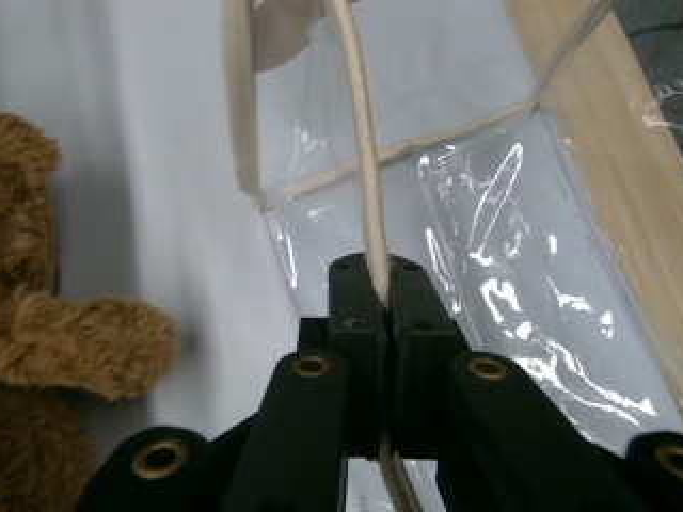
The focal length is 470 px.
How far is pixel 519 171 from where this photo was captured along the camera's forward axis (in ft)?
1.027

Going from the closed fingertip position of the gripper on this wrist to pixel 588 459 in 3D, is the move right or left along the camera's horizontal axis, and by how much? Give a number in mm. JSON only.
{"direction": "right", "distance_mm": 22}

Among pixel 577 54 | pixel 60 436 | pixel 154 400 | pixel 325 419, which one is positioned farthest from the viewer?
pixel 577 54

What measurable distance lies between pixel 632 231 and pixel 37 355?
0.346 meters

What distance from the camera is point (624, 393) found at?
0.277 meters

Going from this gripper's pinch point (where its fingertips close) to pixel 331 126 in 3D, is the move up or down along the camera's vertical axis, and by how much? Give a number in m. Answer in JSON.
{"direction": "up", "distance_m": 0.096}

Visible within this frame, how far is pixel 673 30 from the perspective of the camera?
3.599 ft

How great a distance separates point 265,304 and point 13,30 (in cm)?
28.5

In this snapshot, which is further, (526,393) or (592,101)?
(592,101)

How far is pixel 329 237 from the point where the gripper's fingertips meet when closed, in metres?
0.190

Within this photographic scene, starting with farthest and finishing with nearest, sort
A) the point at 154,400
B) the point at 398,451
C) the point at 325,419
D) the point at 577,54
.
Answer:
the point at 577,54, the point at 154,400, the point at 398,451, the point at 325,419

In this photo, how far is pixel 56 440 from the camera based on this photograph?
0.697 feet

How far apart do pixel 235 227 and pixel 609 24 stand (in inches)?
12.80

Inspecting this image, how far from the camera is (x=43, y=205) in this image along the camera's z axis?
236mm

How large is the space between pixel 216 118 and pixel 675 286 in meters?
0.323

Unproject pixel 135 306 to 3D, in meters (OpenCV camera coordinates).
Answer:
(-0.104, 0.025, 0.230)

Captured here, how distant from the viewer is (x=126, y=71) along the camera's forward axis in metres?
0.331

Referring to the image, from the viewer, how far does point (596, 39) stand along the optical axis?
0.358 m

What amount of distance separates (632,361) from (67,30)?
0.449 metres

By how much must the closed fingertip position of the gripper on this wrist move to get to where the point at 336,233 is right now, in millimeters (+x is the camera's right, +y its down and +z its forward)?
(-9, -21, 189)

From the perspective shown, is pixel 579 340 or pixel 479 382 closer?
pixel 479 382

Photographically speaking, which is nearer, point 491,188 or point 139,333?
point 139,333

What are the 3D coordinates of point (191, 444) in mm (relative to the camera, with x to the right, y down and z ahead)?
(-18, 23, 56)

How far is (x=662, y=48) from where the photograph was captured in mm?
1087

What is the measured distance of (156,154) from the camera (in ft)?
1.036

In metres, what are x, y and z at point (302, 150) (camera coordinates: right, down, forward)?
(-0.027, -0.073, 0.318)

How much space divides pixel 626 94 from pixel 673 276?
137mm
